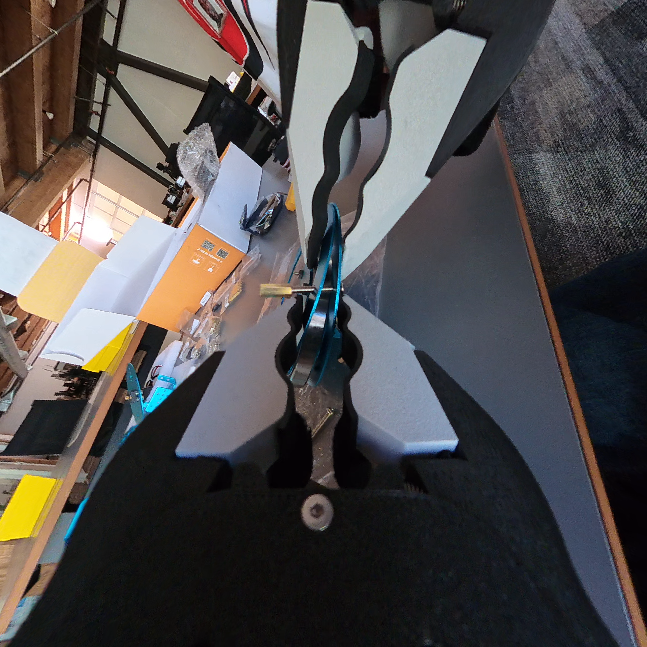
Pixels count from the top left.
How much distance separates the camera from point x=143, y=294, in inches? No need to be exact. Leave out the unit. 25
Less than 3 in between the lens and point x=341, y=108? no
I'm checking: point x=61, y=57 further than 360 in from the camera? no
